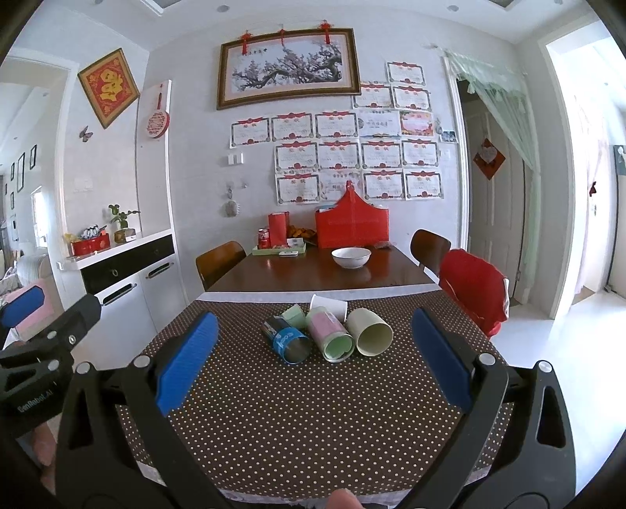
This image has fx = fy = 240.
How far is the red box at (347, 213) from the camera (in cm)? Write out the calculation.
Physical size ≈ 42.7 cm
Endpoints: (314, 216), (389, 211)
Size in the image = sqrt((389 - 314)^2 + (216 - 211)^2) = 75 px
Depth = focal length * physical size / size in the image = 240 * 42.7 / 75 = 136.6 cm
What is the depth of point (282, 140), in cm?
144.7
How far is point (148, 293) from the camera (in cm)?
125.2
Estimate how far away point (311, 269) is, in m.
1.018
